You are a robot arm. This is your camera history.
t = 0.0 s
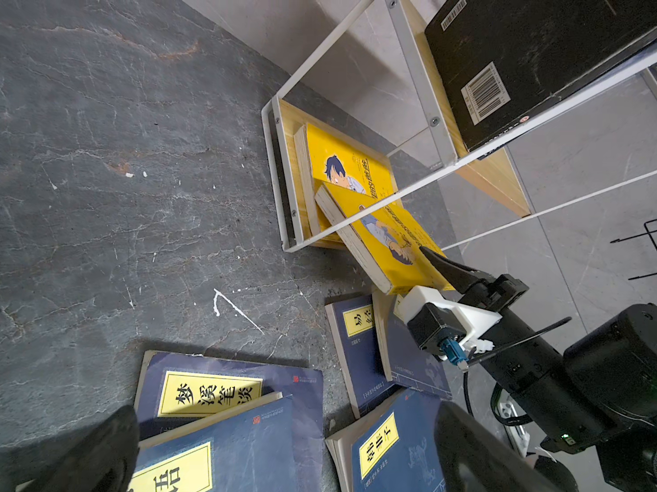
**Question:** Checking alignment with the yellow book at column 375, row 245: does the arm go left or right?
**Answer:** right

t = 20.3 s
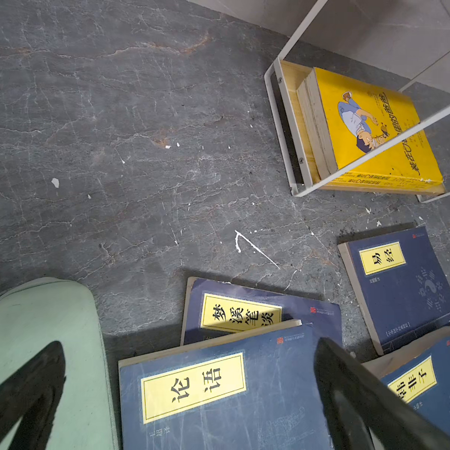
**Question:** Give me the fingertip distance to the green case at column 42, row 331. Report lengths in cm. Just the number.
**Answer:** 13.6

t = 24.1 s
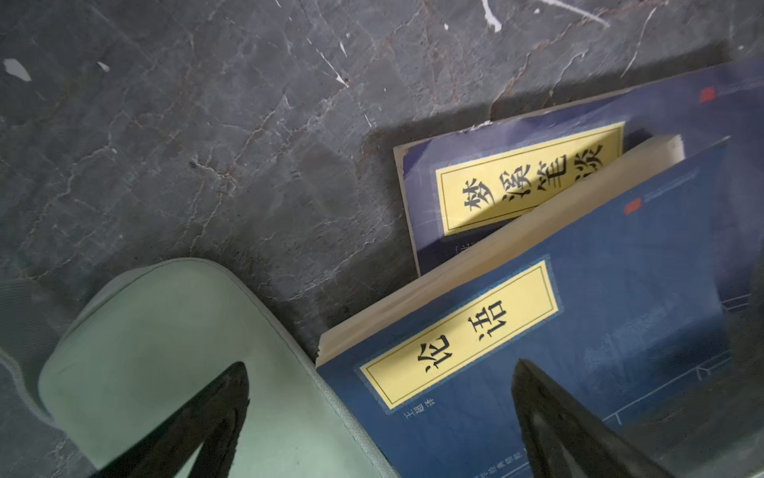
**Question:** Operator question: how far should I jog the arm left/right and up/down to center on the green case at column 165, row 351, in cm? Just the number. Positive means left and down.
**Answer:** (8.1, -0.2)

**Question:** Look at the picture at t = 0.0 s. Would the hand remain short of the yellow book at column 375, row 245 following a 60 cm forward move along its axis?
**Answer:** no

